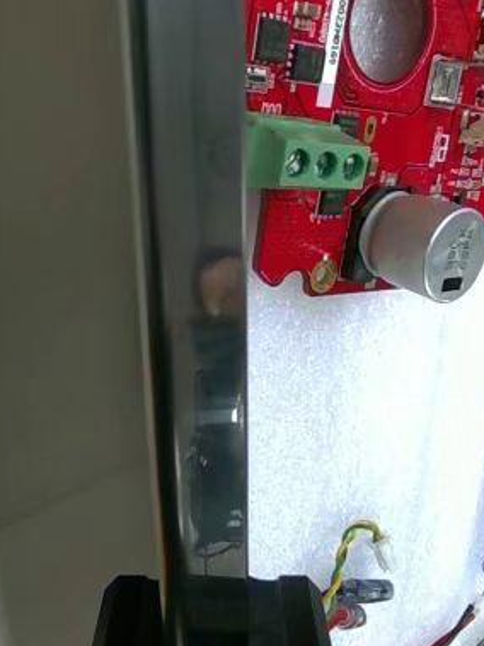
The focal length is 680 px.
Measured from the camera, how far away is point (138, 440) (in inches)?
5.45

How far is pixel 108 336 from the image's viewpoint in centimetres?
12.2

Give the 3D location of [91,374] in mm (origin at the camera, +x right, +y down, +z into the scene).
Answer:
(-27, 9, 122)

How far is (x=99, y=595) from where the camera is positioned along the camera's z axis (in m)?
0.15

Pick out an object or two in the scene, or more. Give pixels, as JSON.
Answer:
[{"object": "circuit board", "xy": [403, 16]}]

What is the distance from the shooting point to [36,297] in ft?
0.36

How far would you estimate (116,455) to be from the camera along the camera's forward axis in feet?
0.44

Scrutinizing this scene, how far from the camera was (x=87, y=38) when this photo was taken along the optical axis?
9.8cm

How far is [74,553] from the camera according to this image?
136mm

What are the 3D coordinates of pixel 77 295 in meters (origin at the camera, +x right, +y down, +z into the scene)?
(-0.028, -0.005, 0.115)

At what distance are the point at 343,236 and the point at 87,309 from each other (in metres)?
0.07

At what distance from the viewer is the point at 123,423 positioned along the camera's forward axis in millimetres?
133
